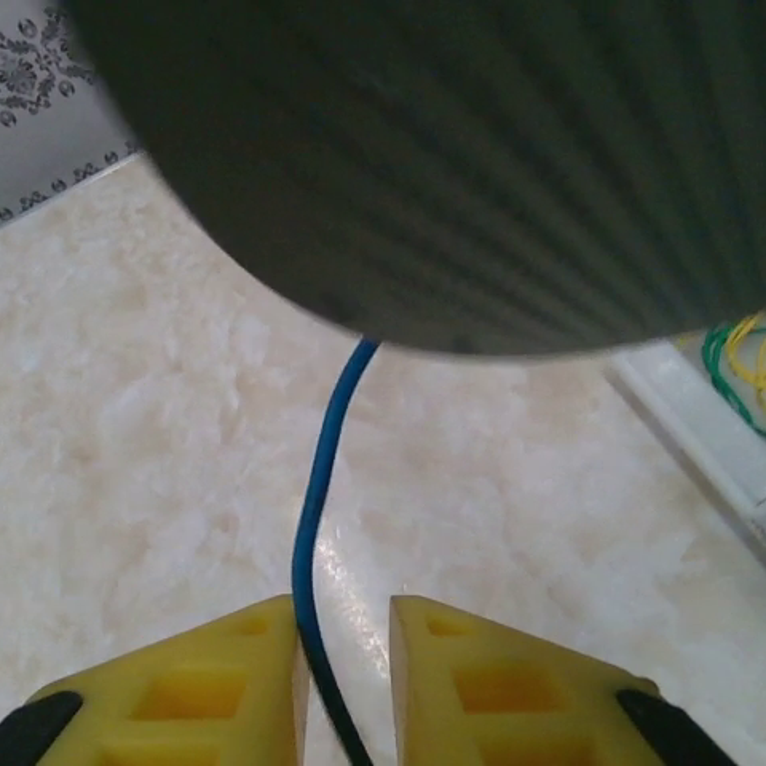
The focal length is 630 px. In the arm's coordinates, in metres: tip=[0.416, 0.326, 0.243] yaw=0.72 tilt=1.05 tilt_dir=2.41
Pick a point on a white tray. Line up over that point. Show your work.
White tray: at (733, 433)
Going straight down, the gripper lands at: (454, 745)
Offset right in the image ≈ 0.139 m
Offset up in the image ≈ 0.116 m
Image right, in the arm's axes = (cos(yaw), sin(yaw)) = (cos(0.72), sin(0.72)) = (0.752, 0.659)
Image up, in the arm's axes = (-sin(yaw), cos(yaw)) = (-0.659, 0.752)
Move = offset right × image right + offset up × image up = 0.139 × (0.752, 0.659) + 0.116 × (-0.659, 0.752) = (0.028, 0.179) m
New position = tip + move = (0.416, 0.326) + (0.028, 0.179) = (0.444, 0.505) m
Length of the move = √(0.028² + 0.179²) = 0.181 m
Lined up to begin with (within 0.02 m)? 0.181 ≥ 0.02, so no
